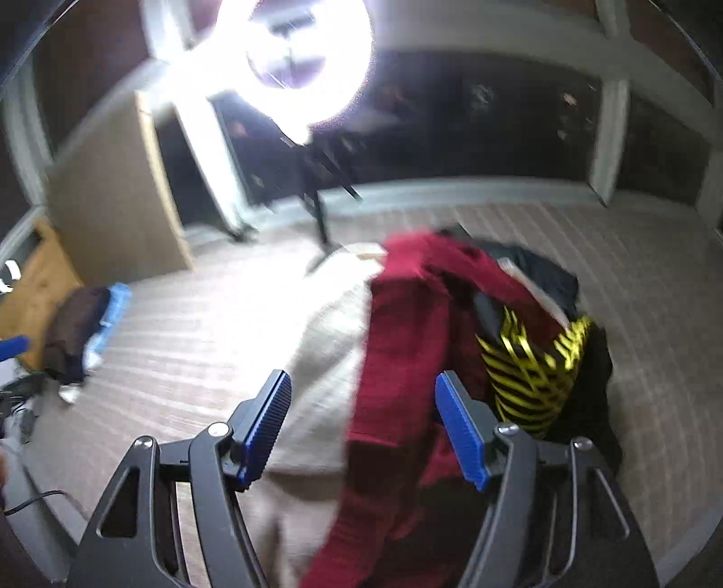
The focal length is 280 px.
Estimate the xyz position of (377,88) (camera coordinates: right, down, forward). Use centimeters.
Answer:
(2.9, -38.2, 39.4)

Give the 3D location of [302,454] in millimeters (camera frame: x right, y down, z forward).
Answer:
(-38, 97, 155)

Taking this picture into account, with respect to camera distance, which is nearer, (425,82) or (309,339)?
(309,339)

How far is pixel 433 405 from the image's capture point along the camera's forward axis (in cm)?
13.6

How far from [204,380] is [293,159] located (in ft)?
1.464

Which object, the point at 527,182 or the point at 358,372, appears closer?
the point at 358,372

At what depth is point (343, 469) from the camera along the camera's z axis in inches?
5.70

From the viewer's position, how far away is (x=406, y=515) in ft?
0.399

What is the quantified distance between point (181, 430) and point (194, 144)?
0.503 m

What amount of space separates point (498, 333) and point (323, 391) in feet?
0.362

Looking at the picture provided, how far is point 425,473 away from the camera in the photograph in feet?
0.405

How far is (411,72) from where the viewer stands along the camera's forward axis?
36.5 cm

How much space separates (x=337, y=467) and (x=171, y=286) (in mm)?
551

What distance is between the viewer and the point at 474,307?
0.522 feet

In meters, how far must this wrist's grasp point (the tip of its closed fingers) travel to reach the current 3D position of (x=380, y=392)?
0.027

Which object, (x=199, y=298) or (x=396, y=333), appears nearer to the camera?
(x=396, y=333)

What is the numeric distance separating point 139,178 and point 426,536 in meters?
0.668

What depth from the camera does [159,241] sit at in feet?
1.536

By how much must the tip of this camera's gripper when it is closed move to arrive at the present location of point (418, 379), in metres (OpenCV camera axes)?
(0.029, 0.006, 0.016)

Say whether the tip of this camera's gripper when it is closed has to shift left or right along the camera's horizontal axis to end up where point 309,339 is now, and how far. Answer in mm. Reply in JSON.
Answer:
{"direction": "left", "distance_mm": 36}

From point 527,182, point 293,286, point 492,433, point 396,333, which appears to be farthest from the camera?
point 527,182

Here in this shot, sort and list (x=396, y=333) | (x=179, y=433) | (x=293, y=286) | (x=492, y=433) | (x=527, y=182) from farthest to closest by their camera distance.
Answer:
(x=527, y=182), (x=293, y=286), (x=179, y=433), (x=396, y=333), (x=492, y=433)

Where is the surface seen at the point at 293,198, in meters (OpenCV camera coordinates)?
(-0.155, -0.230, 0.583)

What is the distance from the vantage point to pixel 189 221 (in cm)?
60.1

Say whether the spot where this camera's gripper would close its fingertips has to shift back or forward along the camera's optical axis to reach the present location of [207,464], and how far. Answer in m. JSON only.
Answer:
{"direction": "back", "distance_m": 0.075}

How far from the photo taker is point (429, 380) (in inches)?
5.62

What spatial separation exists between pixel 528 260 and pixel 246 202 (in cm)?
58.1
